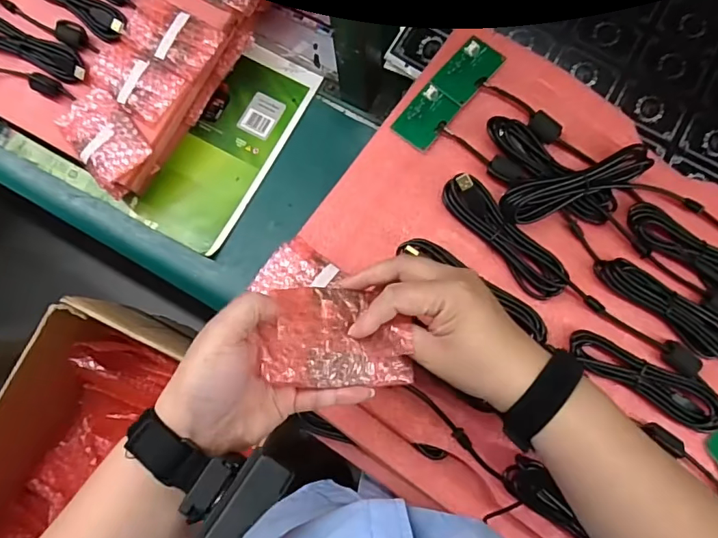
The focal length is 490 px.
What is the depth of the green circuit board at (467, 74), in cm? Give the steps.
Endpoints: (490, 46), (445, 94)
True size ≈ 6.7 cm
Size in the image = sqrt((490 - 445)^2 + (94 - 46)^2) = 66 px
Distance = focal length * true size / size in the image = 490 * 6.7 / 66 = 49.7 cm
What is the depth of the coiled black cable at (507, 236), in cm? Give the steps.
Endpoints: (447, 181), (560, 293)
True size ≈ 15.2 cm
Size in the image = sqrt((560 - 447)^2 + (293 - 181)^2) = 159 px
Distance = focal length * true size / size in the image = 490 * 15.2 / 159 = 46.8 cm
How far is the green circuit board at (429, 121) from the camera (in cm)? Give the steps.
Endpoints: (444, 94), (406, 141)
True size ≈ 6.2 cm
Size in the image = sqrt((444 - 406)^2 + (141 - 94)^2) = 60 px
Distance = focal length * true size / size in the image = 490 * 6.2 / 60 = 50.6 cm
